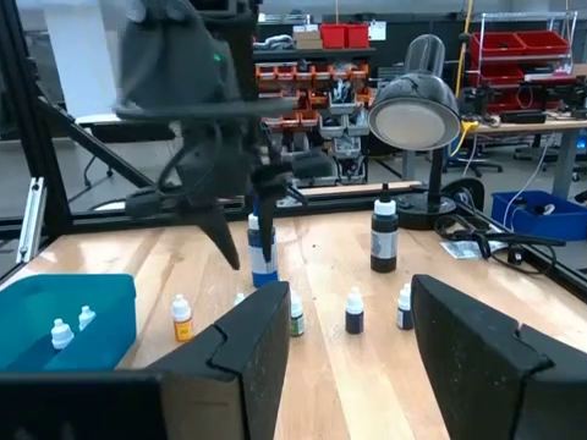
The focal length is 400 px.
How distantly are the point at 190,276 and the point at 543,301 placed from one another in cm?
45.0

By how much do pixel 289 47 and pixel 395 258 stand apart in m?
2.061

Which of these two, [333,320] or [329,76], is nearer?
[333,320]

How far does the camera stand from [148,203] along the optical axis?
1.137 feet

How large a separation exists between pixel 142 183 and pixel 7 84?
0.252 meters

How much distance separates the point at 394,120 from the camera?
547mm

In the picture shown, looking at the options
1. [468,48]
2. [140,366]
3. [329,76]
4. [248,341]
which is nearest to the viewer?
[248,341]

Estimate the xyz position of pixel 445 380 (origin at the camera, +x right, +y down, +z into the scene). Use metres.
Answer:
(0.033, 0.034, 0.082)

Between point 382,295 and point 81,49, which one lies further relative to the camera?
point 81,49

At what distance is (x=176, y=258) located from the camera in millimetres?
621

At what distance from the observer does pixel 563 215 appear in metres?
2.197

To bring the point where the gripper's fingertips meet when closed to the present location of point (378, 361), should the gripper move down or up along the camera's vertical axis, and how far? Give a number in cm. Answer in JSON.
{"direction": "down", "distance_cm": 11.5}

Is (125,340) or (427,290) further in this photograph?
(125,340)

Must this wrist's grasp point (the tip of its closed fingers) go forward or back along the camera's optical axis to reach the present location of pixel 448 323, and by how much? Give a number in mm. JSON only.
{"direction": "back", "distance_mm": 28}

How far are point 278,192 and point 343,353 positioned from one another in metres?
0.170

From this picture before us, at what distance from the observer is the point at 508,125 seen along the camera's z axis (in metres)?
2.179

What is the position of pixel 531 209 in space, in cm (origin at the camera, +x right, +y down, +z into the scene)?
(152.4, -6.7, 244.2)

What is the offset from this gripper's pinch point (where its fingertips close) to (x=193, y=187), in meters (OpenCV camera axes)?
(-0.090, -0.043, 0.190)

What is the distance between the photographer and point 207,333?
7.1 cm

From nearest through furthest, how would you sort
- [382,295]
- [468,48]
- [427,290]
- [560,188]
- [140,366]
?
[427,290]
[140,366]
[382,295]
[560,188]
[468,48]

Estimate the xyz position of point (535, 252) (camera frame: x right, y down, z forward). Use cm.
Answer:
(33.0, 4.4, 51.9)

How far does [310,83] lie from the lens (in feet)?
7.581

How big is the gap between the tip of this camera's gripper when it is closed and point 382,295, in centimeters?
39.0

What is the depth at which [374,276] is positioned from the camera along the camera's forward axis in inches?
20.64

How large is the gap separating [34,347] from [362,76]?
2211mm

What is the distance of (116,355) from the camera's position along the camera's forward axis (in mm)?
391

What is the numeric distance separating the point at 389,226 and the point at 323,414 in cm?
26.6
